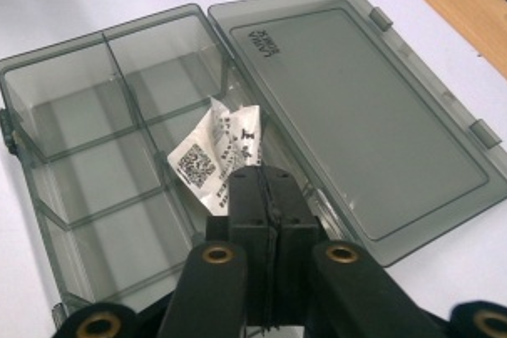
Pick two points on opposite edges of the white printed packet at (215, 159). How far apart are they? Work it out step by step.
True size ~ 5.9 cm
Endpoints: (192, 190), (256, 107)
Size in pixels = sqrt((256 - 192)**2 + (190 - 107)**2) = 105 px
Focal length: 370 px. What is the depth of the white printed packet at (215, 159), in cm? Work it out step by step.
Depth = focal length * true size / size in pixels = 370 * 5.9 / 105 = 20.8 cm
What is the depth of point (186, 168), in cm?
20.2
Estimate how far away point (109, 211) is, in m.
0.216
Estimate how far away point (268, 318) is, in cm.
8.1
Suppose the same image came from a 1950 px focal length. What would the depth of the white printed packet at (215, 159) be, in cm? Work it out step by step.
Depth = focal length * true size / size in pixels = 1950 * 5.9 / 105 = 109.6 cm
